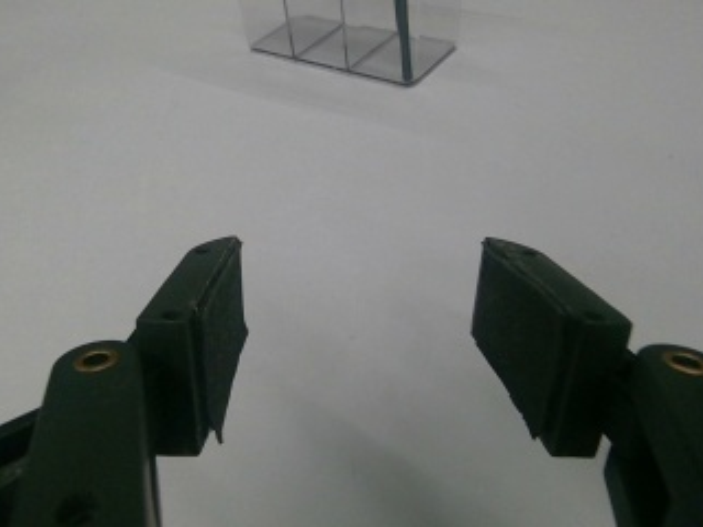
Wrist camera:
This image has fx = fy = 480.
Depth ordering question: point (266, 407) in front of point (484, 130) relative to the camera? -> Yes.
Along the viewing direction, how far away is point (273, 479)? Use m. Tell me briefly. -> Its depth is about 0.135 meters.
Could you estimate how far point (346, 238) is from the camera? Use m. Tell me briefly. -> I'd say 0.196 meters.
